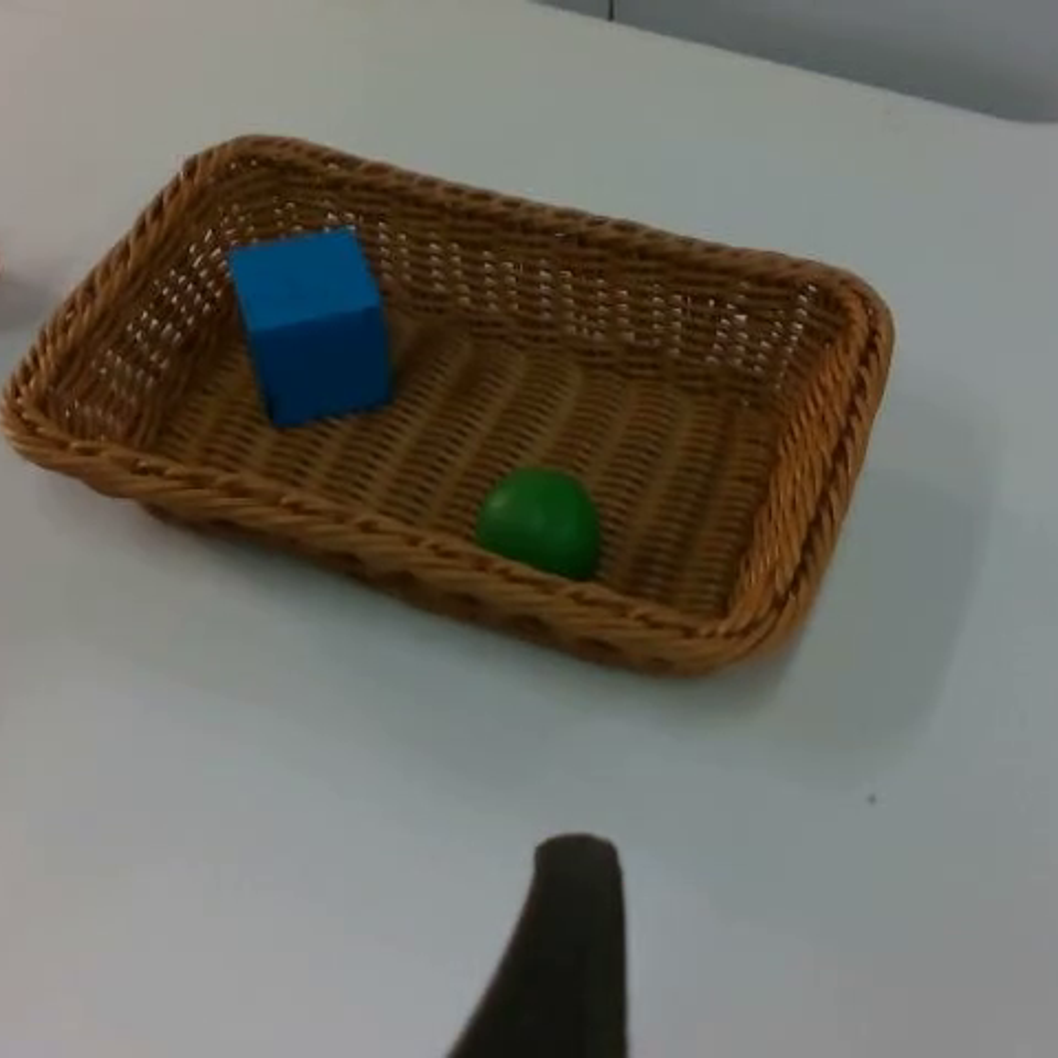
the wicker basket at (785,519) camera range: 458 mm
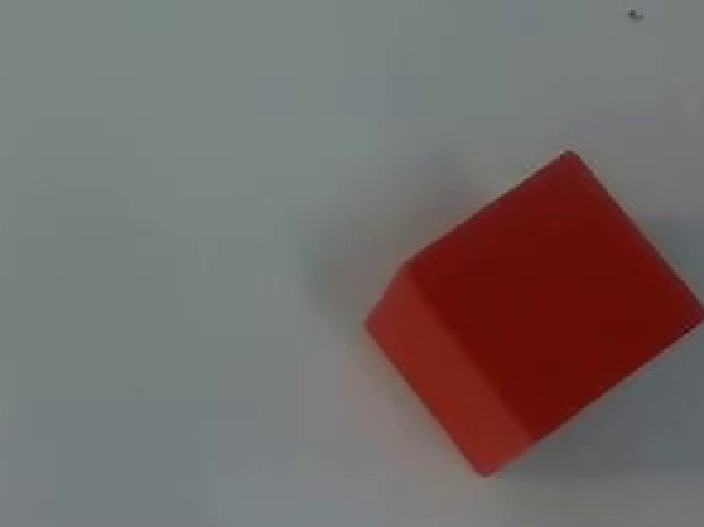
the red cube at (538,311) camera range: 333 mm
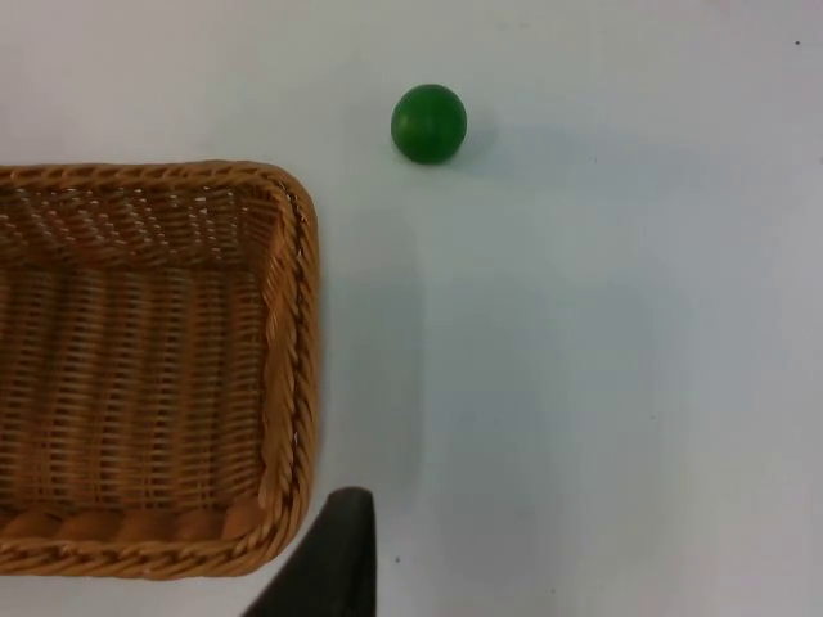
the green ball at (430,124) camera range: 431 mm
